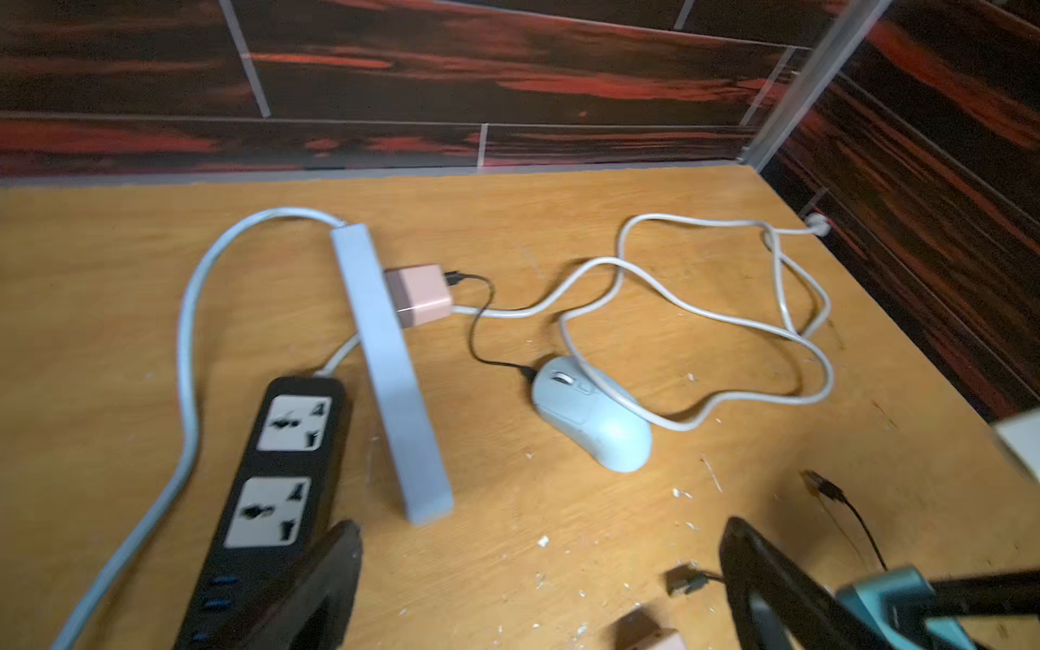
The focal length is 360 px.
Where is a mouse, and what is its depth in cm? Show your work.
Location: (590, 418)
Edge pixels: (538, 371), (644, 463)
Size in pixels = √((644 − 538)² + (463 − 371)²) = 140 px
Real size ≈ 10.7 cm
Distance from the camera = focal length × real size / size in pixels = 360 × 10.7 / 140 = 27.5 cm
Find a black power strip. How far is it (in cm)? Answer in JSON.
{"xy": [279, 497], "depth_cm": 21.2}
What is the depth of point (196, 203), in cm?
33.8
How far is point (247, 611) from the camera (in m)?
0.067
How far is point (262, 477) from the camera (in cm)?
21.5
